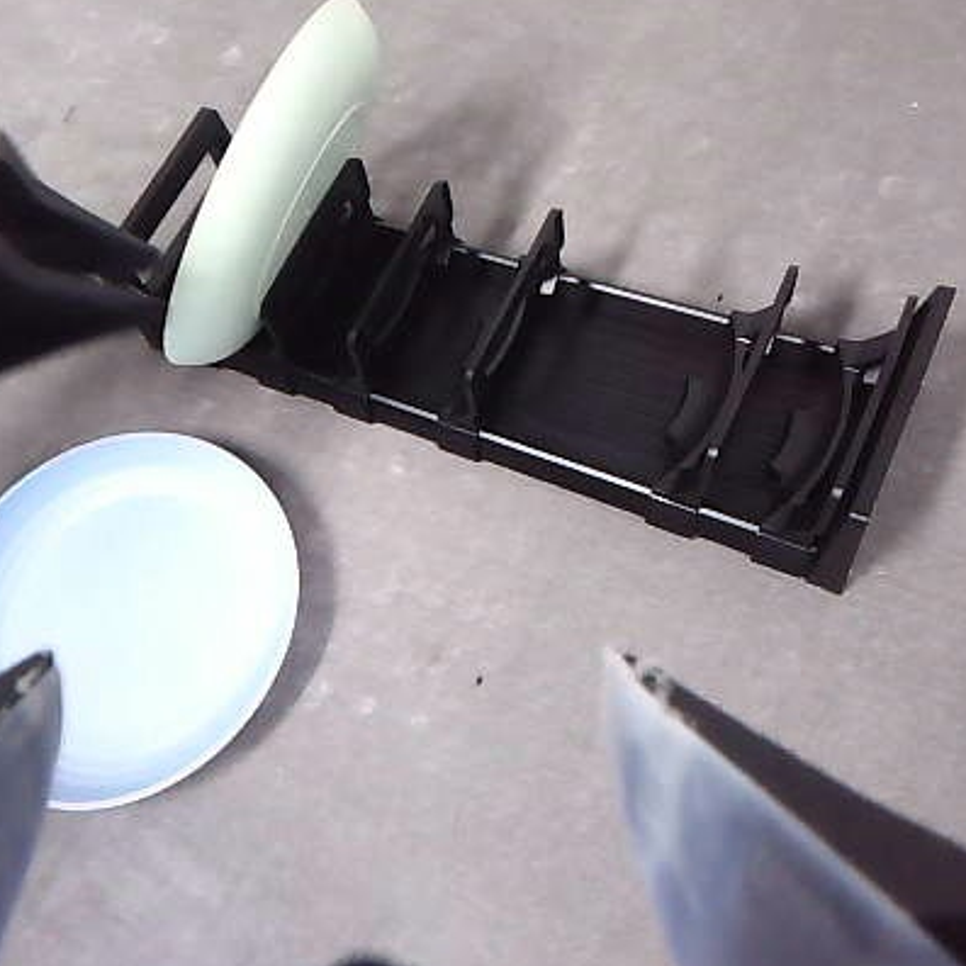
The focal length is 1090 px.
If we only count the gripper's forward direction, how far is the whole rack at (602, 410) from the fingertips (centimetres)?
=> 41.7
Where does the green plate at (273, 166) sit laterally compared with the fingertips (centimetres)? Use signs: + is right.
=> -3.2
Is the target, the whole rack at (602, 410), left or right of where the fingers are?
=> right
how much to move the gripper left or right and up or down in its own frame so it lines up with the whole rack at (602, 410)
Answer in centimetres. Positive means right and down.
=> (12.8, 10.2)
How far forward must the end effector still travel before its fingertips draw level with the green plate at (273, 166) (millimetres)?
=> 362
